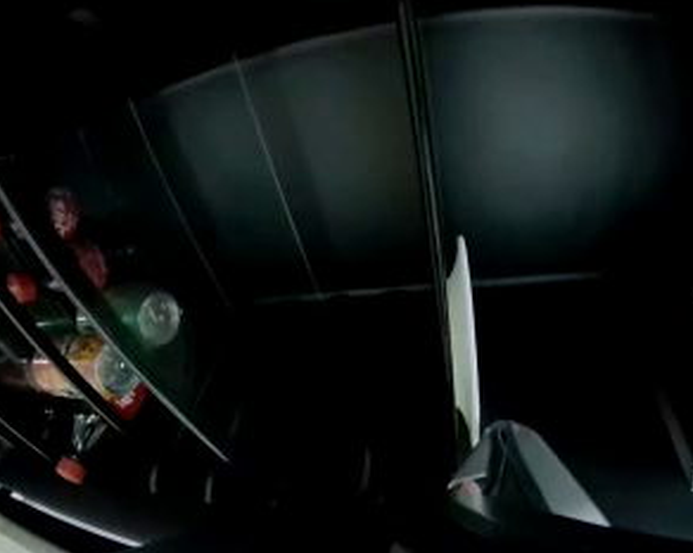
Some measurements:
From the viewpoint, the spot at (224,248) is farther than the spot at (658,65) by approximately 8.1 inches.
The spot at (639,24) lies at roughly 8.1 inches from the camera.
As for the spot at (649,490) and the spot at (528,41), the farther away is the spot at (528,41).
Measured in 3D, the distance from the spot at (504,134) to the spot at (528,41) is 3.2 inches.
